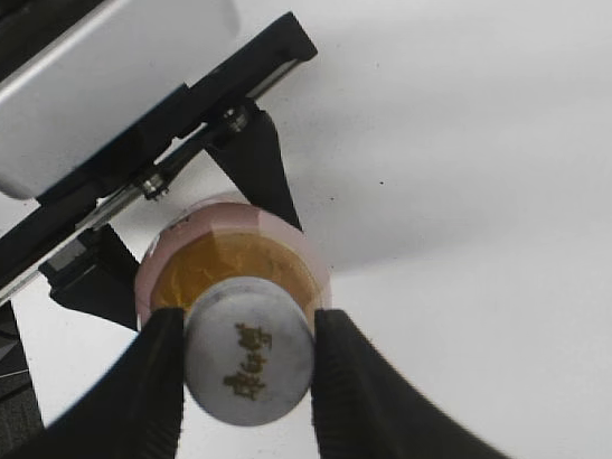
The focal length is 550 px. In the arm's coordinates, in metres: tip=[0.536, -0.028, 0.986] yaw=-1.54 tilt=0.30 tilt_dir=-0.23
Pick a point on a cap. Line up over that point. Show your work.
Cap: at (248, 349)
Going straight down, the gripper lands at: (251, 352)
Offset right in the picture ~ -0.002 m
Offset up in the picture ~ 0.005 m
Picture right, in the arm's axes = (cos(yaw), sin(yaw)) = (cos(-1.54), sin(-1.54)) = (0.031, -1.000)
Picture up, in the arm's axes = (-sin(yaw), cos(yaw)) = (1.000, 0.031)
Move = offset right * picture right + offset up * picture up = -0.002 * (0.031, -1.000) + 0.005 * (1.000, 0.031) = (0.005, 0.002) m
Goal = tip + move = (0.536, -0.028) + (0.005, 0.002) = (0.541, -0.026) m
Distance to move = sqrt(0.005**2 + 0.002**2) = 0.005 m
Lined up to begin with (within 0.02 m)? 0.005 < 0.02, so yes
